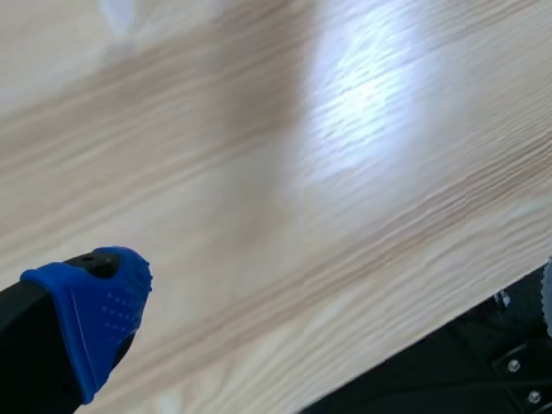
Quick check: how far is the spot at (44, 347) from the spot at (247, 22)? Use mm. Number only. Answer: 235
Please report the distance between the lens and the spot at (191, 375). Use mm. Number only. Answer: 221
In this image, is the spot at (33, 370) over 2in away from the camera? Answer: yes
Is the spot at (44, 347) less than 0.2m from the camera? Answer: yes
